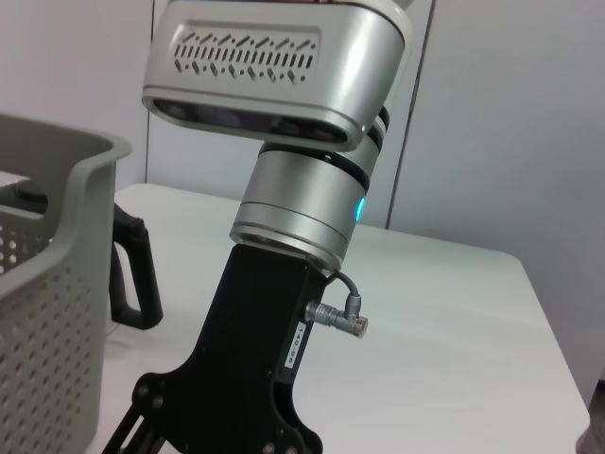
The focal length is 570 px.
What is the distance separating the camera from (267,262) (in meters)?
0.231

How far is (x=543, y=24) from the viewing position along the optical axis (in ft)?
2.465

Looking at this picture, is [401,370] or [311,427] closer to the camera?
[311,427]

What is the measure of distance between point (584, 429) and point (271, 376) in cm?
35.0

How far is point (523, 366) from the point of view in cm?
53.8

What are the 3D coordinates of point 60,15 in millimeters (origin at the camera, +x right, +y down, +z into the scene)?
(-264, -240, 650)

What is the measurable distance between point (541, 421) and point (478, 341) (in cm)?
11.8

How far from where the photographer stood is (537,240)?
0.836 meters

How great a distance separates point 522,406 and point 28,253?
393 millimetres

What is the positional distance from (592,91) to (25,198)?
2.281 feet

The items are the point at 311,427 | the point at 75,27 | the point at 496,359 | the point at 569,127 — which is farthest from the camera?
the point at 569,127

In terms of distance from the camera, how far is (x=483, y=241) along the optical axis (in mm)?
849

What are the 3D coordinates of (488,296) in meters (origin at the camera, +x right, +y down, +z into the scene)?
(0.223, 0.077, 0.674)

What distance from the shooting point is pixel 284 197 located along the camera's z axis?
0.753 feet

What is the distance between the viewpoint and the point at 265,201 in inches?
9.15

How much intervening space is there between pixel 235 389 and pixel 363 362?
0.296 meters

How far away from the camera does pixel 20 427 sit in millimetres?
268

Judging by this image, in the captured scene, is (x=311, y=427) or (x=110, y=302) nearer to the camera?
(x=311, y=427)

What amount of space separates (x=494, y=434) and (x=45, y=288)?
338mm

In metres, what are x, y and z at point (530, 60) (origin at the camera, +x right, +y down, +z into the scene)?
(0.308, -0.225, 0.766)

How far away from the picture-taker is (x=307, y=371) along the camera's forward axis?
1.566 ft

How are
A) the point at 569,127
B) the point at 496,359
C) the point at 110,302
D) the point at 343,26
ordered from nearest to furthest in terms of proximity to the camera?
the point at 343,26 → the point at 110,302 → the point at 496,359 → the point at 569,127

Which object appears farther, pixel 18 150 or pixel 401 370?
pixel 401 370
